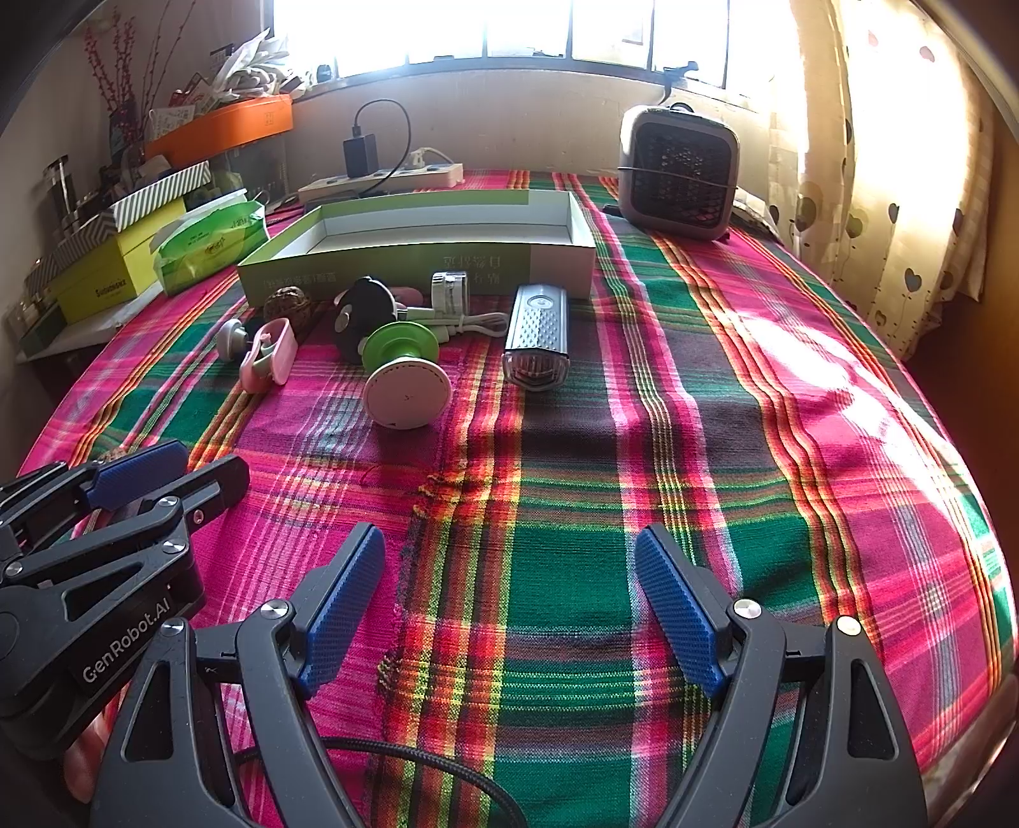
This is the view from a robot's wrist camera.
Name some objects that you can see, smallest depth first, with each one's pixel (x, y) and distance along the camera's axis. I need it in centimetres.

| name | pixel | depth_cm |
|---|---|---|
| green and white stand | [406, 388] | 13.9 |
| silver bicycle light | [535, 356] | 15.7 |
| pink plastic clip | [270, 358] | 16.3 |
| black round object | [368, 306] | 17.7 |
| walnut | [290, 302] | 19.1 |
| white charger with cable | [448, 316] | 19.6 |
| green cardboard box | [383, 270] | 21.3 |
| green tissue pack | [199, 248] | 27.8 |
| black portable heater | [678, 168] | 28.0 |
| black power adapter | [360, 153] | 43.8 |
| white power strip | [442, 176] | 44.5 |

